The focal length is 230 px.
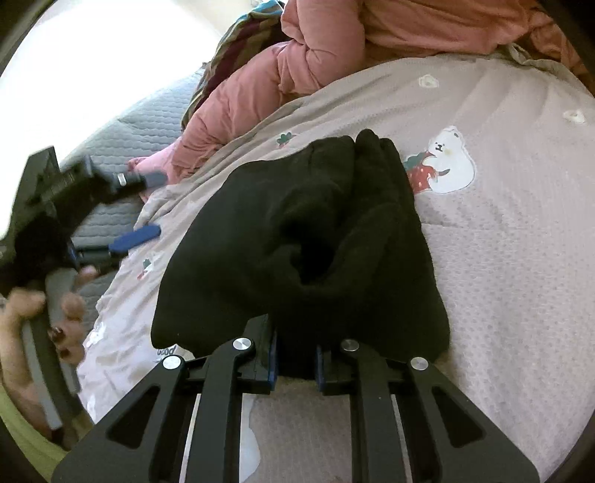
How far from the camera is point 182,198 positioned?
62.9 centimetres

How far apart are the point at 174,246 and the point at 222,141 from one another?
30.8cm

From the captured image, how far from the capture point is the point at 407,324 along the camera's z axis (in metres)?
0.089

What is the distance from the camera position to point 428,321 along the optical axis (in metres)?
0.087

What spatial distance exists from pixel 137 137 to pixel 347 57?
104.0 cm

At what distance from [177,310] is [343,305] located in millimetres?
104

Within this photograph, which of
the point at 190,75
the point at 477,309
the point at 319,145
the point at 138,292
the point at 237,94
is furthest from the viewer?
the point at 190,75

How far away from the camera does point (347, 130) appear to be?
11.02 inches

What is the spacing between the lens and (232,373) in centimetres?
6.2

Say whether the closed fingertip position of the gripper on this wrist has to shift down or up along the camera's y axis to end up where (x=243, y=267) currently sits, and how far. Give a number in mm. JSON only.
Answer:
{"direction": "up", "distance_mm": 24}

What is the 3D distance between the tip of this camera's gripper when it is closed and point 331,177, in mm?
86

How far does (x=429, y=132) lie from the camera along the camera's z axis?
0.631 ft

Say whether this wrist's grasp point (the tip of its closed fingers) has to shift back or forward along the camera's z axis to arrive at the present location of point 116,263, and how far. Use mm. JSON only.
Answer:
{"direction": "forward", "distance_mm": 54}

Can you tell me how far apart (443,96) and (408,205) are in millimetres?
226

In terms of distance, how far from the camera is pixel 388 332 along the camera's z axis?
0.090 m

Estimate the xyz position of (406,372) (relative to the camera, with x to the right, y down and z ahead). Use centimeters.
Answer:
(3.9, 4.5, 6.4)

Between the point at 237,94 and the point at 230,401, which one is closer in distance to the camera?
the point at 230,401

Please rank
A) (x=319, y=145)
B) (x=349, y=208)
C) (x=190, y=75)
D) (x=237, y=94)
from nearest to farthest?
(x=349, y=208) → (x=319, y=145) → (x=237, y=94) → (x=190, y=75)

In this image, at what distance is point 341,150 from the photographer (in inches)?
6.41

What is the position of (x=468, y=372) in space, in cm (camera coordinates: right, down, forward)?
(7.6, 5.6, 6.6)

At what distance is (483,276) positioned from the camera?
0.307 ft

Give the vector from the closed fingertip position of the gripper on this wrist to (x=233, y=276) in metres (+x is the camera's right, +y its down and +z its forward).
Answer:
(-0.036, -0.018, -0.003)

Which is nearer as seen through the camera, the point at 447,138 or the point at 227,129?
the point at 447,138

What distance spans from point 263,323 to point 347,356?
1.49 inches

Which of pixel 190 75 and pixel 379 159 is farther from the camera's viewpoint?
pixel 190 75

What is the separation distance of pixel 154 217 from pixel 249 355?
79.2cm

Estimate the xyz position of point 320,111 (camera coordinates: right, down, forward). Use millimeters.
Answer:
(49, -263, 397)
